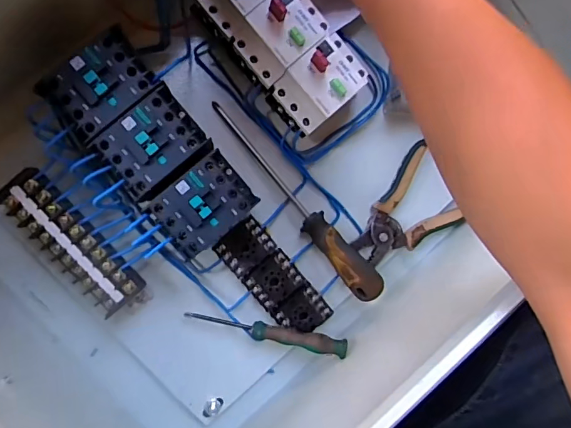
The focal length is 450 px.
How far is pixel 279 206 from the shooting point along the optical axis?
1.491 ft

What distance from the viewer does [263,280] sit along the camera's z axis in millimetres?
440

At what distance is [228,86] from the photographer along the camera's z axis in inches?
17.47

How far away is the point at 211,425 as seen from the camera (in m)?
0.47

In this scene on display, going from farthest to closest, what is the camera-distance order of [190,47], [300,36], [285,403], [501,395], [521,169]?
[285,403] → [190,47] → [300,36] → [501,395] → [521,169]

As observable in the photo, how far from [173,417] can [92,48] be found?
1.208ft

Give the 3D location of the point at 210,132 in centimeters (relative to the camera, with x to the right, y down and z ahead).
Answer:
(-7.5, -8.2, 44.5)

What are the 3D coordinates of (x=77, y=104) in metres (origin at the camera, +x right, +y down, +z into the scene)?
(-0.158, -0.084, 0.341)

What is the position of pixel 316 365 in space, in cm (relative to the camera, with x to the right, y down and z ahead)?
(3.3, 16.3, 47.8)

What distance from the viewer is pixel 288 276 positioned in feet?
1.47

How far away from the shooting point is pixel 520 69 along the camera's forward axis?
0.22 m

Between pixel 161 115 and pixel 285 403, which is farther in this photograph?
pixel 285 403

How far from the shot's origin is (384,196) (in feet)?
1.53

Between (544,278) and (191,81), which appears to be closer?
(544,278)

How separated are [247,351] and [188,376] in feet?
0.21

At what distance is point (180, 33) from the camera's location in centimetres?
42.4

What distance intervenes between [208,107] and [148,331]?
0.23m

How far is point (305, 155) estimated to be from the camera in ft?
1.51

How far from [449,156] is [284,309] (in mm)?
246

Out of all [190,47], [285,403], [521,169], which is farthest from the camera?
[285,403]

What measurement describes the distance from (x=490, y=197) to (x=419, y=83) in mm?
77

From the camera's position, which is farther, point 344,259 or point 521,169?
point 344,259

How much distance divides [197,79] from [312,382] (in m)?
0.33
